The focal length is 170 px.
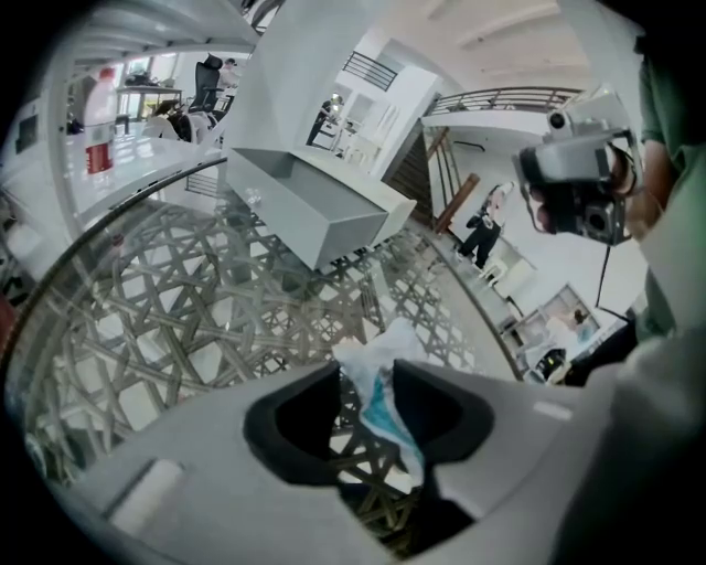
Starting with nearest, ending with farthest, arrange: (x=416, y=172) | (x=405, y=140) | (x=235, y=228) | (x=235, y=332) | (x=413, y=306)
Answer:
(x=235, y=332)
(x=235, y=228)
(x=413, y=306)
(x=405, y=140)
(x=416, y=172)

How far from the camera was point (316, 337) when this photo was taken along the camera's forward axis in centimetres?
13.3

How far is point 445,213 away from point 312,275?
3.435 m

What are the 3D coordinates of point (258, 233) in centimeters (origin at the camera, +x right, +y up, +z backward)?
(-12.5, 5.9, -18.3)

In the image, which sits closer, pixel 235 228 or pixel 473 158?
pixel 235 228

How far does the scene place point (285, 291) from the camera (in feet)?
0.488

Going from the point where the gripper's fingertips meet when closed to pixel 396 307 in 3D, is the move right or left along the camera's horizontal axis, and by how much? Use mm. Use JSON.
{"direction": "right", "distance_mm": 40}

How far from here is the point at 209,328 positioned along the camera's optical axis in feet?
0.301

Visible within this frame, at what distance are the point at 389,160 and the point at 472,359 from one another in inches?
109.43

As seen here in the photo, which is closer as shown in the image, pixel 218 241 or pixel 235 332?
pixel 235 332

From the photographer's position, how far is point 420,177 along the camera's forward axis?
3.159 metres

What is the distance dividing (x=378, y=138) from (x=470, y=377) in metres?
3.444

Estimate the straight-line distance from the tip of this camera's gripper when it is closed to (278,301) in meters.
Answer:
0.092

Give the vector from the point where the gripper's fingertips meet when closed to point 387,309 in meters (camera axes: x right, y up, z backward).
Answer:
(0.026, 0.018, -0.094)

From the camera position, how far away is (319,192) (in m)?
0.277

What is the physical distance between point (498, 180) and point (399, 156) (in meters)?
2.670

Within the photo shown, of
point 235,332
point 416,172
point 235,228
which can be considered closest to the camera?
point 235,332

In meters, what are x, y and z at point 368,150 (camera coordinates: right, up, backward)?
(0.139, 2.130, -2.318)

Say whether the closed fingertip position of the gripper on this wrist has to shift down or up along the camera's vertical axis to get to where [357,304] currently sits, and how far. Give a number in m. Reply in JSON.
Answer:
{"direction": "up", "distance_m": 0.027}

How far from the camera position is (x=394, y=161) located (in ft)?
7.167

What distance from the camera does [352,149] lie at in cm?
232.3

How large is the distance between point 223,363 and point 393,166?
287.4 centimetres

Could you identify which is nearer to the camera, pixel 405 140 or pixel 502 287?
pixel 405 140

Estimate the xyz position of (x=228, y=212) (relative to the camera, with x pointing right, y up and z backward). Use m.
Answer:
(-0.176, 0.092, -0.180)

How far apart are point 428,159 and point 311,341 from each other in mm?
5029

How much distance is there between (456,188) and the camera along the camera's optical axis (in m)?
3.017

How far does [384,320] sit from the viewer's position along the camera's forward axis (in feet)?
0.613
